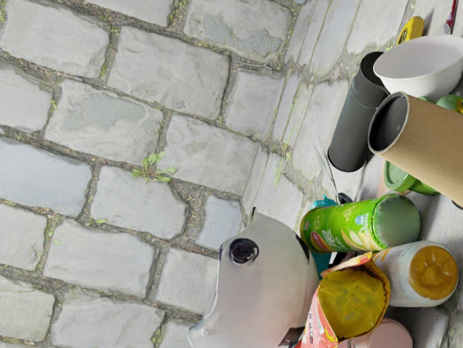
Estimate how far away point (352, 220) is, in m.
0.812
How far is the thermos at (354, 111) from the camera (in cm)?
97.3
